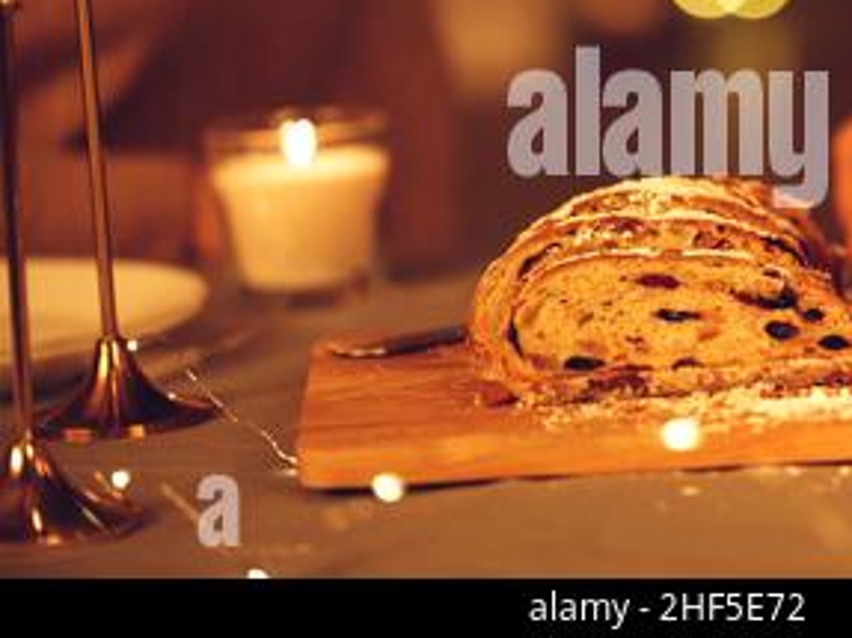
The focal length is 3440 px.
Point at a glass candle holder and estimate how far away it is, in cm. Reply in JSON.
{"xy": [301, 197], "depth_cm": 123.0}
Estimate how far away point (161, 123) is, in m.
1.697
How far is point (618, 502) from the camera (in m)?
0.939
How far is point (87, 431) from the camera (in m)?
1.034
